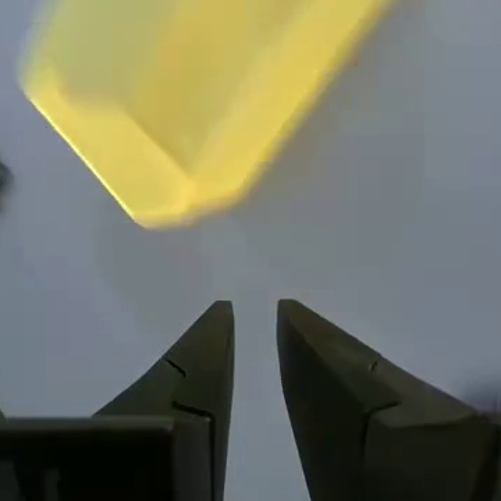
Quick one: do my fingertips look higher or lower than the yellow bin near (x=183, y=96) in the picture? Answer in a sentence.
The fingertips are lower in the picture.
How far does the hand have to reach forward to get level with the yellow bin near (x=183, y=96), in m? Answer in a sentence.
Looking down the gripper's axis, the fingertips are behind the yellow bin near (x=183, y=96) by 0.177 metres.
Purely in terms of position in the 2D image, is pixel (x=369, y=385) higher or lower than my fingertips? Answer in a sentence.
In the 2D image, pixel (x=369, y=385) appears lower than the fingertips.
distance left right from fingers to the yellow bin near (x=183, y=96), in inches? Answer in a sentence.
The lateral offset of the yellow bin near (x=183, y=96) from the gripper fingertips is 1.3 inches left.
